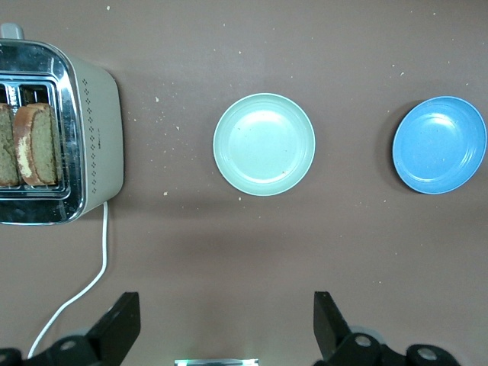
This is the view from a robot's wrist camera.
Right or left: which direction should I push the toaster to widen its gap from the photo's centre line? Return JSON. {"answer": "left"}
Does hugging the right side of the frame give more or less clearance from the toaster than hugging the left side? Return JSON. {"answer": "more"}
